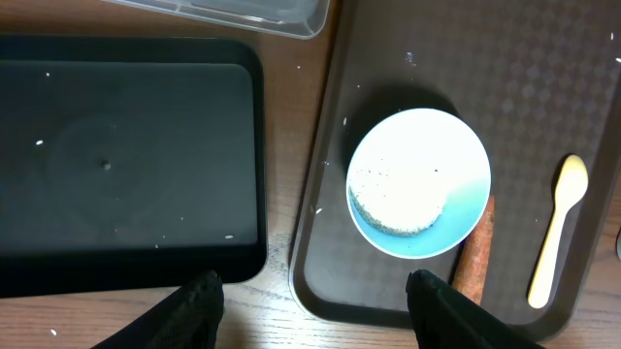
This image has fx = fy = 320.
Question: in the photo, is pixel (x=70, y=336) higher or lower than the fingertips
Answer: Lower

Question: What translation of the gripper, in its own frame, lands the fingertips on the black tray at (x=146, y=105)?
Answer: 13.8 cm to the left; 1.0 cm up; 18.8 cm forward

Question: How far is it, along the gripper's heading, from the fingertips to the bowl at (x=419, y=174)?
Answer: 18.7 cm

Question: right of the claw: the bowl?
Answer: Yes

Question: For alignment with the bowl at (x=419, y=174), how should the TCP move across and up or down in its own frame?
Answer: 9.8 cm to the right; 5.3 cm down

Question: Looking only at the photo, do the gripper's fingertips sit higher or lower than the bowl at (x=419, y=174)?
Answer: Lower

